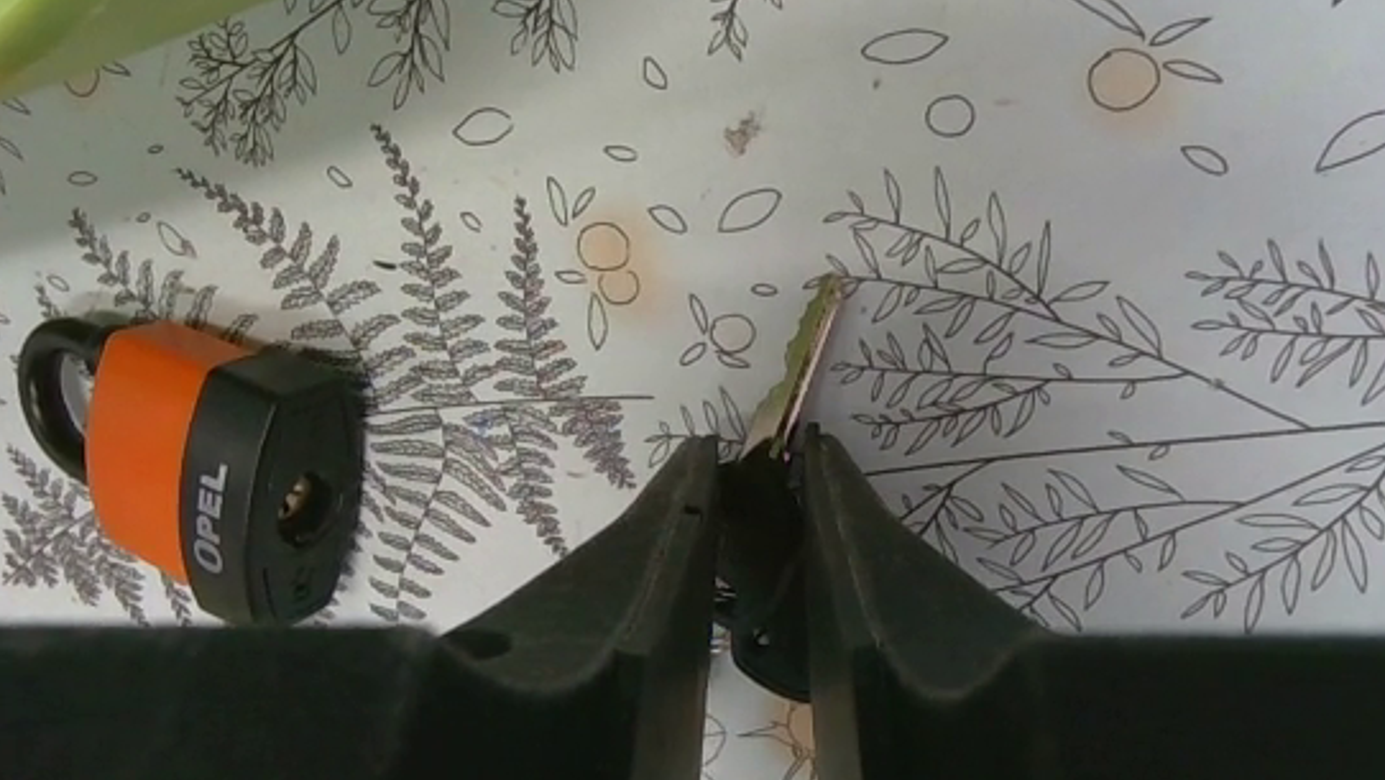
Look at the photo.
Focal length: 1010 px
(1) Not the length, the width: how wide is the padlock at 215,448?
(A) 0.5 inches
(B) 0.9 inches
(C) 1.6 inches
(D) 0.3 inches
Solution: C
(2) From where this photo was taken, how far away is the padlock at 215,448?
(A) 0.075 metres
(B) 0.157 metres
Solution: B
